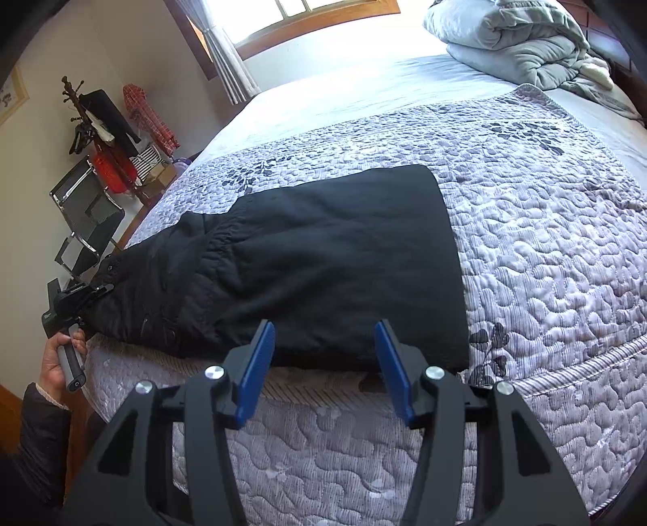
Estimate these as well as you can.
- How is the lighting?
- The room is brightly lit, with daylight coming in through the window at the top.
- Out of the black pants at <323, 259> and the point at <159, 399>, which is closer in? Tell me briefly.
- It's the point at <159, 399>.
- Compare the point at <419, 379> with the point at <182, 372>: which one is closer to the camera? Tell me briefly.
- The point at <419, 379> is closest.
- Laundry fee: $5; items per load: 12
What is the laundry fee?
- $5
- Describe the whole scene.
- A dark folded garment lies on a quilted, patterned bedspread in a bedroom, with gripper jaws with blue tips in the foreground. A hand on the left holds a black device near the garment's end. Behind it are a chair, a stand with clothes hanging on it, and a window with a curtain.
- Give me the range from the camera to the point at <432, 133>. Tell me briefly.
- Depth: 40.4 cm.
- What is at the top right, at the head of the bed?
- It is a bunched-up, pale grey-green duvet.
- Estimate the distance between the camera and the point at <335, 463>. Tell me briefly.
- Depth: 15.3 cm.
